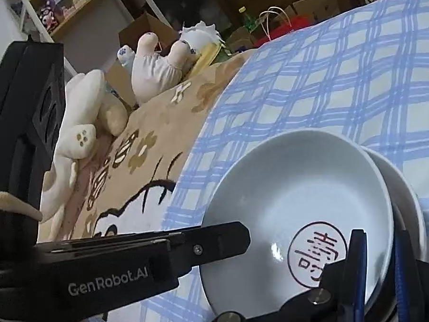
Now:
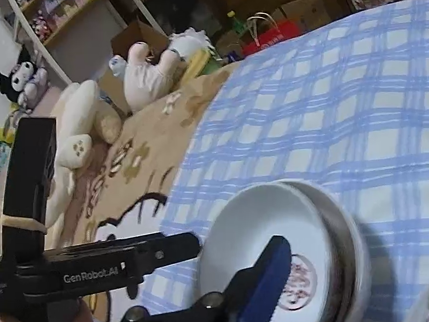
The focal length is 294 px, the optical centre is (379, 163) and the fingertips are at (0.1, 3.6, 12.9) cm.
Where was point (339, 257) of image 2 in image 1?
[395, 233]
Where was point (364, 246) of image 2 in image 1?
[423, 221]
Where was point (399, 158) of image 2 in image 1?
out of view
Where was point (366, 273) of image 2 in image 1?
[424, 251]
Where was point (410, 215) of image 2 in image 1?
out of view
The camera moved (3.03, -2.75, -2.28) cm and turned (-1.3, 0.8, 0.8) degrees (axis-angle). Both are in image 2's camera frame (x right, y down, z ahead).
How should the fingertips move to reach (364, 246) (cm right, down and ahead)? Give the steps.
In image 1: (423, 221)
Lens distortion: small
With the camera's turn undone = (423, 221) rotated by (1.3, -0.8, -0.8) degrees = (419, 213)
Disparity in x = 419 - 364 = 55 px
Pixels from centre = 419 - 379 = 40 px
Depth = (focal length * move right - pixels from centre * move ahead) / disparity = (294 * 3.03 - 40 * (-2.28)) / 55 = (890.82 - (-91.2)) / 55 = 982.02 / 55 = 17.9 cm
Right of the camera = (x - centre x) * depth / focal length = (364 - 379) * 17.9 / 294 = -0.9 cm
Down from the camera = (y - centre y) * depth / focal length = (246 - 163) * 17.9 / 294 = 5.1 cm
Offset = (right, down, depth) - fingertips = (-0.9, 5.1, 17.9) - (0.1, 3.6, 12.9) = (-1.0, 1.5, 5.0) cm
Between the fingers? no
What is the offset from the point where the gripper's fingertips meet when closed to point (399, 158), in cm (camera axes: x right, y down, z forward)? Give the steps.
In image 1: out of view, so can't triangulate
Depth ≈ 24.3 cm
Right of the camera = (x - centre x) * depth / focal length = (399 - 379) * 24.3 / 294 = 1.7 cm
Down from the camera = (y - centre y) * depth / focal length = (158 - 163) * 24.3 / 294 = -0.4 cm
Offset = (right, down, depth) - fingertips = (1.7, -0.4, 24.3) - (0.1, 3.6, 12.9) = (1.6, -4.0, 11.4) cm
Between the fingers? no
